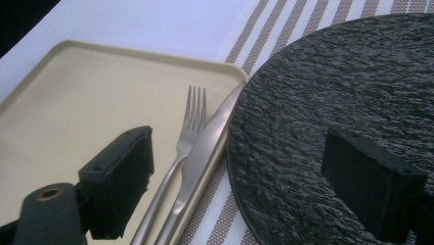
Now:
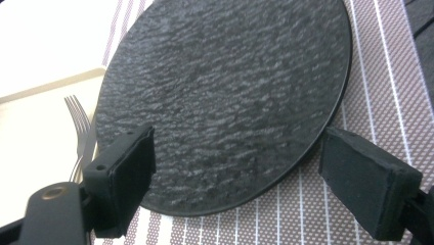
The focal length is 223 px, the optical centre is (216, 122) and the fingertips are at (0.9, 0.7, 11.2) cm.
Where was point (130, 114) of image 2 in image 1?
[270, 142]
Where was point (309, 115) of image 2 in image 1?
out of view
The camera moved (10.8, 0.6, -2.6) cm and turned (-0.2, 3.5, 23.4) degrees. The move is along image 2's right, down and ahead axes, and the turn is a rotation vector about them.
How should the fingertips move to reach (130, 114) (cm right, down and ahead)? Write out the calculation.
Same point in image 1: (270, 142)
Lens distortion: small
Corrected for the turn = (270, 142) rotated by (0.2, -3.5, -23.4) degrees = (259, 121)
Parallax in x = 259 - 130 = 129 px
Pixels from centre = 259 - 216 = 43 px
Depth = (focal length * move right - pixels from centre * move ahead) / parallax = (223 * 10.8 - 43 * (-2.6)) / 129 = (2408.4 - (-111.8)) / 129 = 2520.2 / 129 = 19.5 cm
Right of the camera = (x - centre x) * depth / focal length = (130 - 216) * 19.5 / 223 = -7.5 cm
Down from the camera = (y - centre y) * depth / focal length = (114 - 122) * 19.5 / 223 = -0.7 cm
Offset = (right, down, depth) - fingertips = (-7.5, -0.7, 19.5) - (0.9, 0.7, 11.2) = (-8.4, -1.4, 8.3) cm
If I closed now, would that point be between the fingertips? no
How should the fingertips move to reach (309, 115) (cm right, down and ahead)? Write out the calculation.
Same point in image 1: out of view, so can't triangulate
Depth by eye: about 12.1 cm
Right of the camera = (x - centre x) * depth / focal length = (309 - 216) * 12.1 / 223 = 5.0 cm
Down from the camera = (y - centre y) * depth / focal length = (115 - 122) * 12.1 / 223 = -0.4 cm
Offset = (right, down, depth) - fingertips = (5.0, -0.4, 12.1) - (0.9, 0.7, 11.2) = (4.1, -1.1, 0.9) cm
If I closed now, would that point be between the fingertips? maybe
